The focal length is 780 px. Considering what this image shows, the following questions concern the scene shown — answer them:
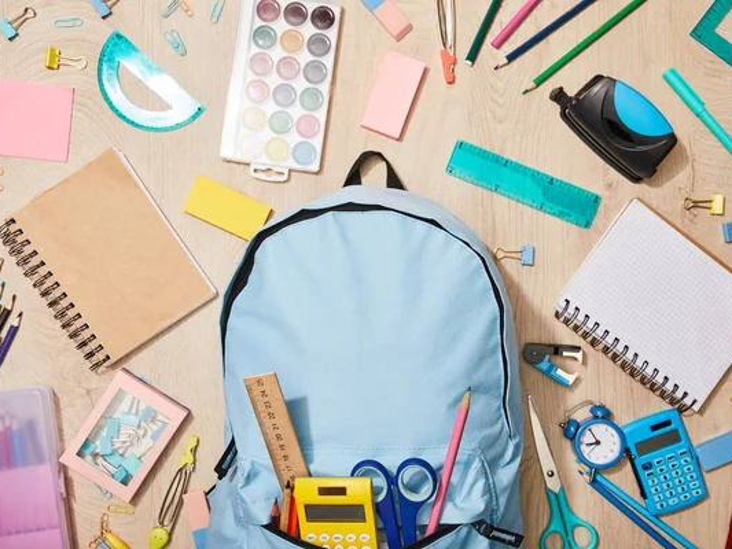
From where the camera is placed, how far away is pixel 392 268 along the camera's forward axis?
2.49 feet

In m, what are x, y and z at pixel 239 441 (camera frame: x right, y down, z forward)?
(-0.13, 0.17, 0.79)

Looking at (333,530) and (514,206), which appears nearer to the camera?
(333,530)

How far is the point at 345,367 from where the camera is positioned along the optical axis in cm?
73

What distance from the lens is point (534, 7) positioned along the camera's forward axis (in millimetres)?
899

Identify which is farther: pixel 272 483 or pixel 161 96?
pixel 161 96

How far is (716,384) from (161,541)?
26.2 inches

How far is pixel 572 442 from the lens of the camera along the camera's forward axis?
901 mm

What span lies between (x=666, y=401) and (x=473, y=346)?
0.29 metres

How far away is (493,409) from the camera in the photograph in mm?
783

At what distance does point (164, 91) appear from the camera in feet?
2.95

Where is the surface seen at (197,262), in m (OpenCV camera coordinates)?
(-0.20, -0.01, 0.90)

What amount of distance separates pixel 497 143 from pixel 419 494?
410 millimetres

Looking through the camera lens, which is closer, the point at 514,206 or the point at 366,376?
the point at 366,376

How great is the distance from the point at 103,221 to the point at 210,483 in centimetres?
33

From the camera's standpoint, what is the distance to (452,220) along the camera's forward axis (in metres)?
0.83

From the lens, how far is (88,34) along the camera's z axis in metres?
0.90

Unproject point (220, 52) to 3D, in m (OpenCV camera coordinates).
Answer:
(-0.17, -0.26, 0.90)

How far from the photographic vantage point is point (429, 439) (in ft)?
2.41

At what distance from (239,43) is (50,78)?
22cm

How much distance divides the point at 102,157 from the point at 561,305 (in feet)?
1.83
